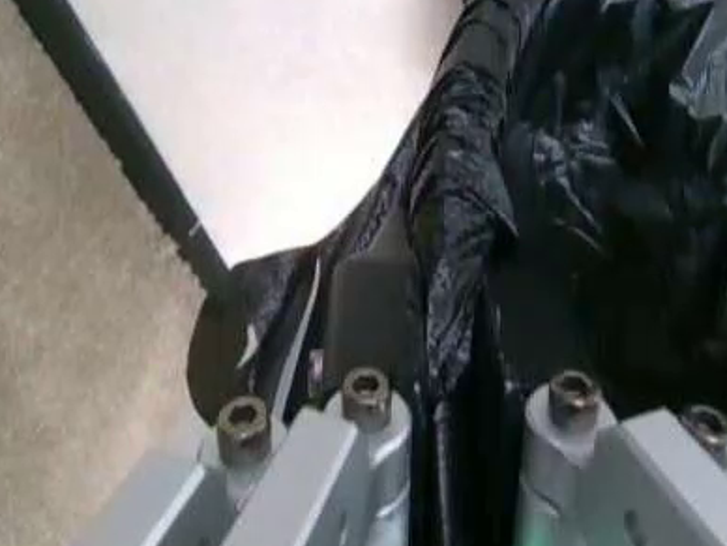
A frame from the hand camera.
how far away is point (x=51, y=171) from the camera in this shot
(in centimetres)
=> 58.4 centimetres
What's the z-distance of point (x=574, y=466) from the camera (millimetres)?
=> 84 millimetres
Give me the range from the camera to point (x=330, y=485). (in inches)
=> 2.9 inches
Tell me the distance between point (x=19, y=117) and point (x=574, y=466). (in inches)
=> 23.4 inches
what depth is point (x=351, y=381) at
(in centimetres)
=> 9.1 centimetres
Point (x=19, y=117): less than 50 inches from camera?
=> Yes
